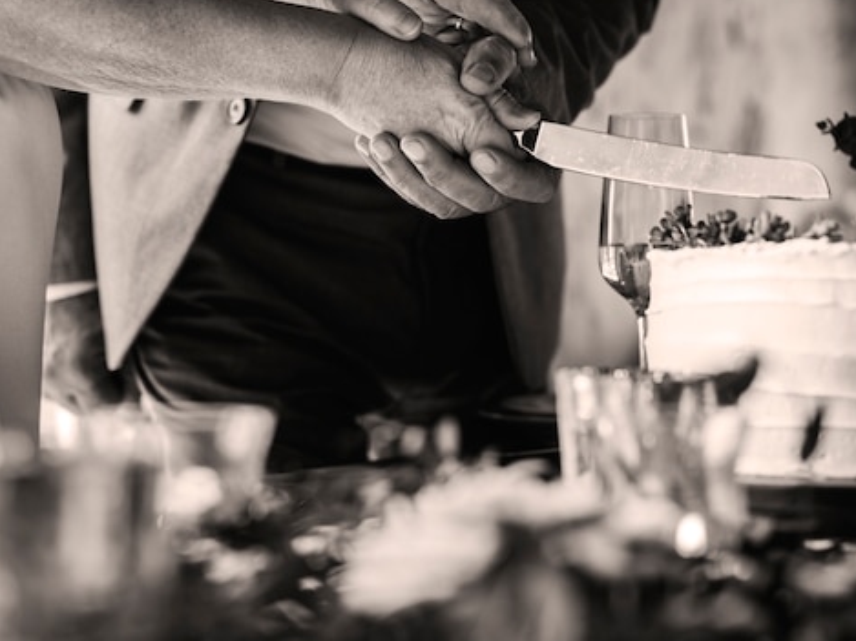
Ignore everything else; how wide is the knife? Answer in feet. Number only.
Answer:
0.1
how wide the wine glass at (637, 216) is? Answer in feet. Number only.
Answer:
0.2
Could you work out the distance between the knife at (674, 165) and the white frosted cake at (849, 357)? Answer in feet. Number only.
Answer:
0.7
